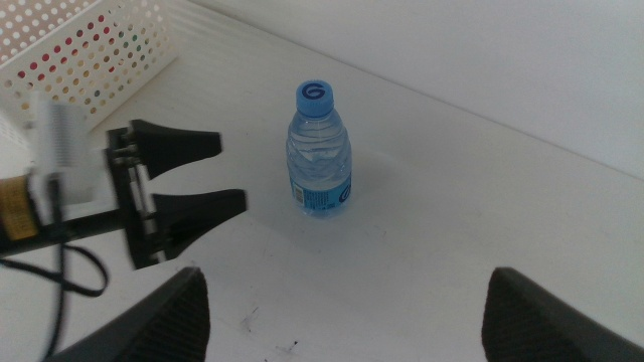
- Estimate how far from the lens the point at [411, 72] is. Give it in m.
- 0.598 metres
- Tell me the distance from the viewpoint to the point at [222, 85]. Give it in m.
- 0.614 metres
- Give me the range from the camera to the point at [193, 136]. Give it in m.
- 0.389 metres
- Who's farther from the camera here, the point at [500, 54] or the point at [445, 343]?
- the point at [500, 54]
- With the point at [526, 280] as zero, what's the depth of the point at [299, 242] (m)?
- 0.368 metres
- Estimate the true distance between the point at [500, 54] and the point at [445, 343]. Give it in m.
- 0.316 metres
